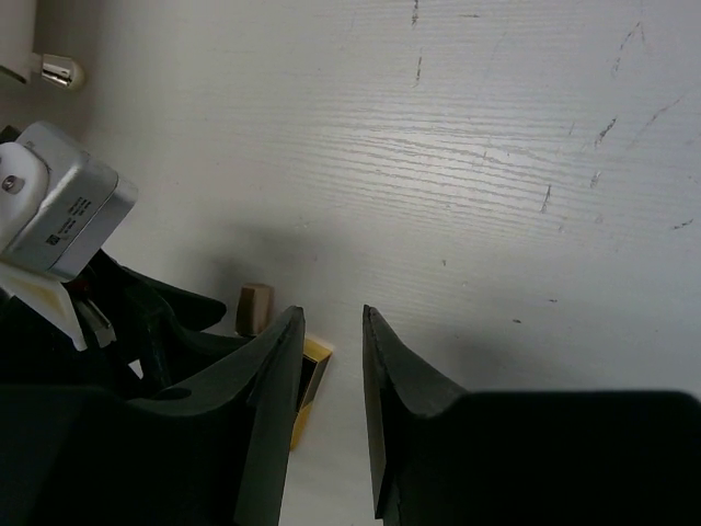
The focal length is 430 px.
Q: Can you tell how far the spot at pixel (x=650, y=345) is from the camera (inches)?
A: 8.7 inches
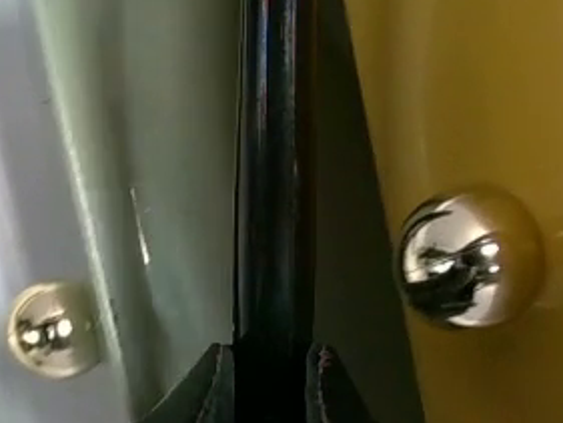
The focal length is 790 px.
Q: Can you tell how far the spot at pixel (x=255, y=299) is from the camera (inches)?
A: 5.2 inches
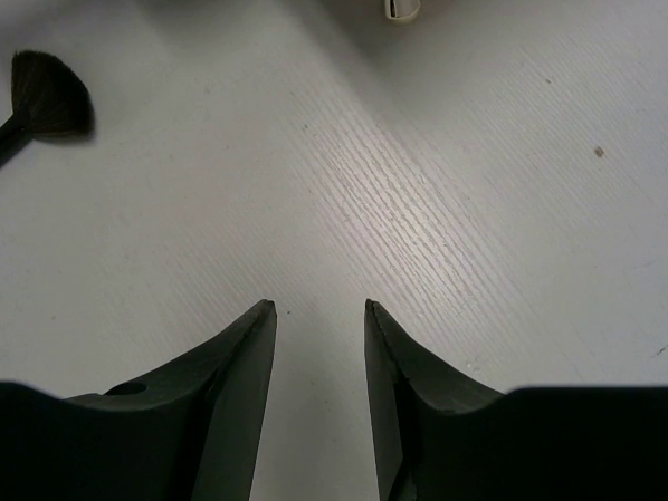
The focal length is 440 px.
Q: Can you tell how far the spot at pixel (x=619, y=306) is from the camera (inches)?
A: 10.5 inches
